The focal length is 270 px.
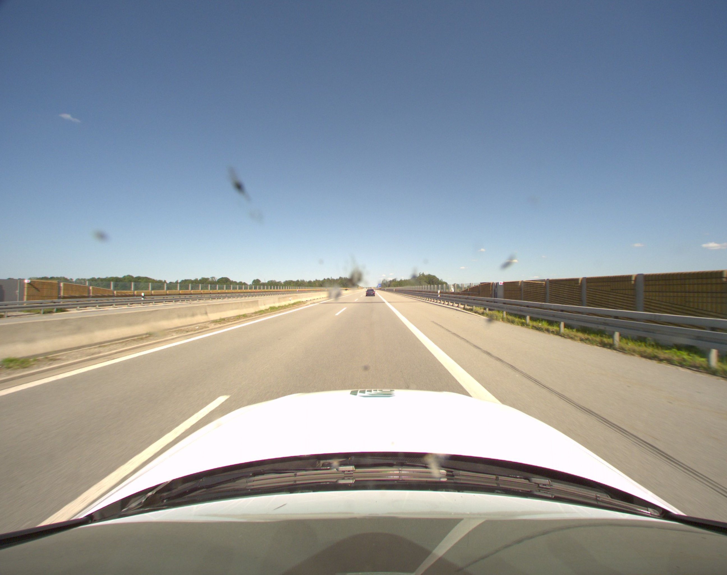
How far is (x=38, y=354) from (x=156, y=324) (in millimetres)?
3514

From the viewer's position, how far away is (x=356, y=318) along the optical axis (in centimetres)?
1411

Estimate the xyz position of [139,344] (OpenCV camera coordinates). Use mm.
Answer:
(-6610, 1663, 7839)

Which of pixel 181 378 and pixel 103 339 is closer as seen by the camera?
pixel 181 378

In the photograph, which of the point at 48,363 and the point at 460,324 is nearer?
the point at 48,363

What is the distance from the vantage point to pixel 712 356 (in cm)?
511

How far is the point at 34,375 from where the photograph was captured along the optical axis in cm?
517

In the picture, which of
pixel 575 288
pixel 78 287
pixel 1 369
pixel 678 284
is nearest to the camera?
pixel 1 369

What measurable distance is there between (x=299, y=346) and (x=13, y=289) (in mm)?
22867

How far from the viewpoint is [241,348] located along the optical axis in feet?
23.5

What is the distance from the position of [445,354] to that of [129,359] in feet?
23.6

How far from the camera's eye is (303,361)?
18.9 ft

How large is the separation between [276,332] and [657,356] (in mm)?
10290

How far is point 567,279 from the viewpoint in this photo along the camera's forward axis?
34.6 ft

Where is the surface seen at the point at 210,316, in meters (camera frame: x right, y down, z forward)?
(-7.38, 1.42, 12.68)

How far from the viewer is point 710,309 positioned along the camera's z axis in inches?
240

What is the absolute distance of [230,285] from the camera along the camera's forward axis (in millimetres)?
43537

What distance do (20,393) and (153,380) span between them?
174 centimetres

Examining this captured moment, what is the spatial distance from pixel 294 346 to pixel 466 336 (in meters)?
5.12

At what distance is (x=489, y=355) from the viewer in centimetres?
602

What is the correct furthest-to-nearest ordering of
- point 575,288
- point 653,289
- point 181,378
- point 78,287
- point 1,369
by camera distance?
point 78,287 → point 575,288 → point 653,289 → point 1,369 → point 181,378

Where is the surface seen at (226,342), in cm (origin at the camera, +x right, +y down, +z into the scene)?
(-412, 162, 789)

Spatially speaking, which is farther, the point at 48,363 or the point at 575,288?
the point at 575,288
